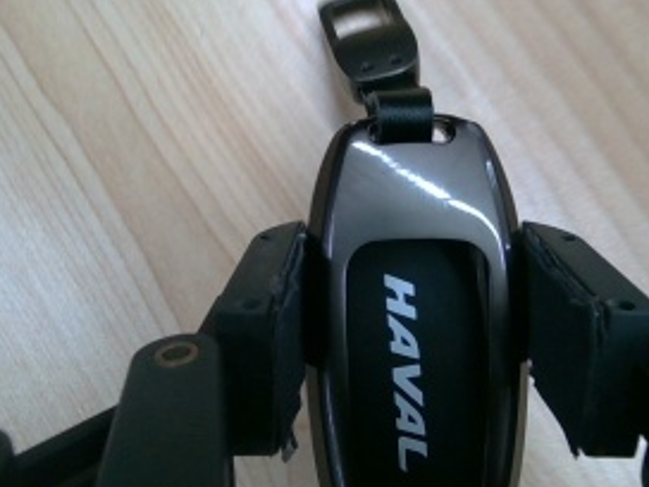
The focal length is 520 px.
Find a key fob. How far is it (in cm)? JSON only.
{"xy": [413, 356], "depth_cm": 8.5}
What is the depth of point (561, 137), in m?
0.145
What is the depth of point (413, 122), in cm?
8.7
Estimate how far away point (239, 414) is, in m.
0.072
